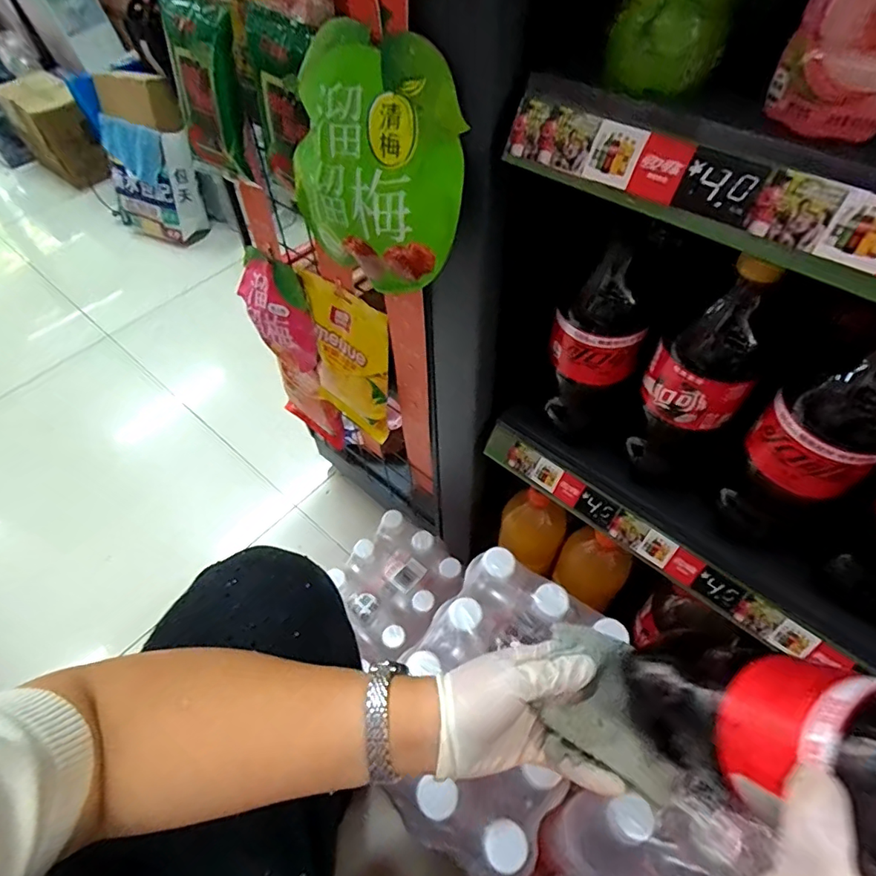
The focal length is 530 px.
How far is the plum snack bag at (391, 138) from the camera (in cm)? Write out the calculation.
Edges: (403, 33), (382, 293)
True span ≈ 19.2 cm
Apparent span = √((403 - 382)² + (293 - 33)²) = 261 px
Depth = focal length · true span / apparent span = 530 · 19.2 / 261 = 39.0 cm
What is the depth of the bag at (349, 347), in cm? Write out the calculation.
Edges: (299, 271), (382, 443)
True span ≈ 24.5 cm
Apparent span = √((382 - 299)² + (443 - 271)²) = 191 px
Depth = focal length · true span / apparent span = 530 · 24.5 / 191 = 68.0 cm
